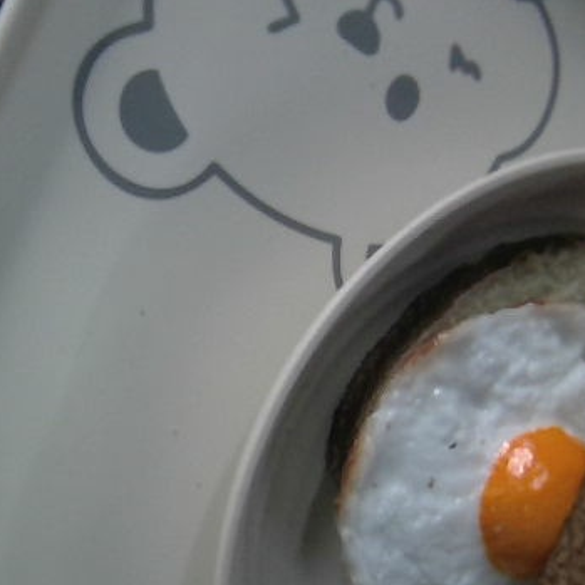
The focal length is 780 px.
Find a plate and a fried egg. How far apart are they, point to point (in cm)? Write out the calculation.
Plate: at (282, 584), depth ≈ 21.0 cm
Fried egg: at (468, 465), depth ≈ 17.4 cm
Gap in the image plane ≈ 5.1 cm
Depth gap = 21.0 - 17.4 = 3.6 cm
Total distance = sqrt(gap in the image plane^2 + depth gap^2) = sqrt(5.1^2 + 3.6^2) = 6.2 cm
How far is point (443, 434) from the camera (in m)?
0.17
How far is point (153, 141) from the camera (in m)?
0.18
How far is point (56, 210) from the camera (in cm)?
17.9
